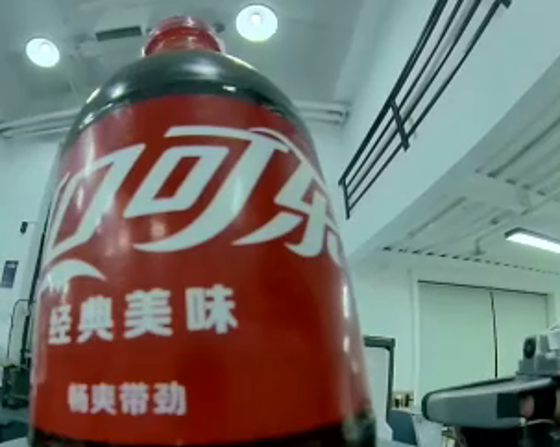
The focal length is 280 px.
(1) How far does the camera sit from the point at (45,54)?
Solution: 9.3ft
(2) how much further back is the point at (409,285) compared to the point at (394,154)
Solution: 3.4ft
(3) Depth reading at the point at (48,191)?
Solution: 11.2ft
